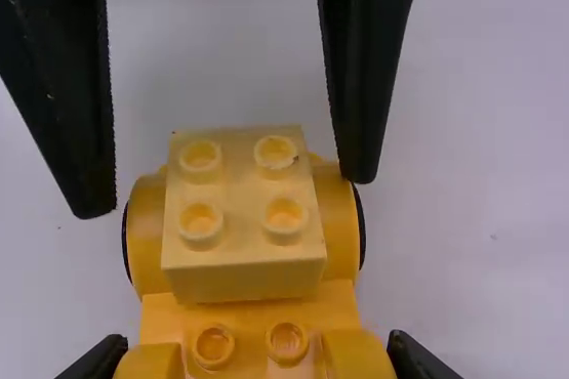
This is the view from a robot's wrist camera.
- I'm curious how wide the pale yellow block @ column 243, row 199 is. I need it in mm. Just the number.
= 32
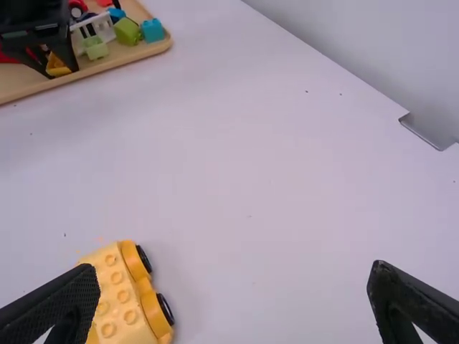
- I'm curious how wide the blue block @ column 151, row 29 is. I need it in mm. Just the number.
= 36
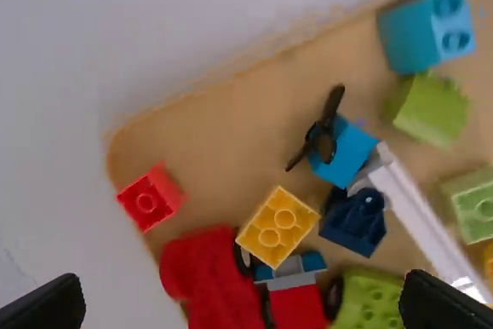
- I'm curious how wide the yellow four-stud block @ column 277, row 227 is. I need it in mm. Just the number.
= 34
